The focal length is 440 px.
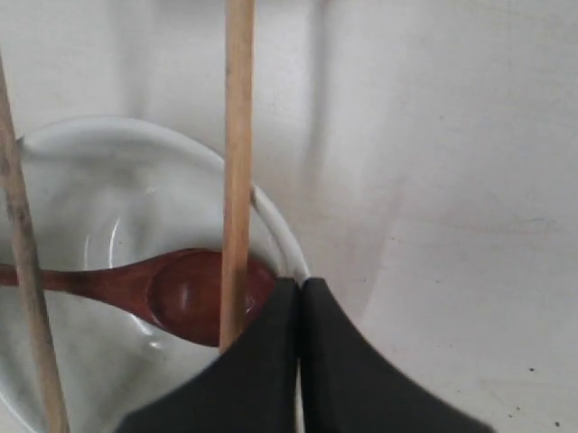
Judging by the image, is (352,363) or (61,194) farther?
(61,194)

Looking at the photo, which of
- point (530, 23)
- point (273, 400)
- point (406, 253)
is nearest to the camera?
point (273, 400)

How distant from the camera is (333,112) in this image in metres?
0.170

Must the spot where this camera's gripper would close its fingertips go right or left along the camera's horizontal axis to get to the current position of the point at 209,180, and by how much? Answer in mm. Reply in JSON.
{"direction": "left", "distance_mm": 33}

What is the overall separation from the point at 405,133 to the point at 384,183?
20mm

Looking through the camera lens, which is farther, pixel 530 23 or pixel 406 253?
pixel 406 253

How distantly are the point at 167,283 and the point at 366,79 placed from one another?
106 millimetres

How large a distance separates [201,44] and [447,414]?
156mm

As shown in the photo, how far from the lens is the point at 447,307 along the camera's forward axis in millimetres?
175

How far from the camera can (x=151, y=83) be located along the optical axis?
18.3 cm

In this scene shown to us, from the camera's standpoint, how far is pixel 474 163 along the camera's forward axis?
0.163 metres

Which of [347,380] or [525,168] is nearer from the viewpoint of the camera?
[347,380]

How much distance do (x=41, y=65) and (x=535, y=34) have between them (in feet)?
0.632

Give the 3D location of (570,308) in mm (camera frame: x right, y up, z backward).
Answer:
(103, -40, -165)

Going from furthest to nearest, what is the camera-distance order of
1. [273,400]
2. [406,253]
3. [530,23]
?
[406,253], [530,23], [273,400]

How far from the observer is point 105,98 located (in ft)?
0.620

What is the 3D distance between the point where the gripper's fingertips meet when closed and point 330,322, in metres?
0.031

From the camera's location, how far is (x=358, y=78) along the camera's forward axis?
0.543 feet

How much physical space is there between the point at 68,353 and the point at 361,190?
0.135m

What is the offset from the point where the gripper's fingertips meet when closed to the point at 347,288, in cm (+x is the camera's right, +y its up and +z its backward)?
(2.3, -0.3, -6.2)

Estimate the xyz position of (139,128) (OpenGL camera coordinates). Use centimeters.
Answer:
(-4.8, 2.3, -14.5)

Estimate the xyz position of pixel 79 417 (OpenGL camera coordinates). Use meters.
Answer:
(-0.080, -0.085, -0.174)

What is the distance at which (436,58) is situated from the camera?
6.25 inches

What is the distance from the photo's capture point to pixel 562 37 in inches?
5.88

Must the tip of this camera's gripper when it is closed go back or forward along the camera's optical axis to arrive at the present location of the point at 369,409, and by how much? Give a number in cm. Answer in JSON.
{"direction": "back", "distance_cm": 6.0}

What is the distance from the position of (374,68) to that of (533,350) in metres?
0.122

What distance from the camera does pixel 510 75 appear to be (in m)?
0.155
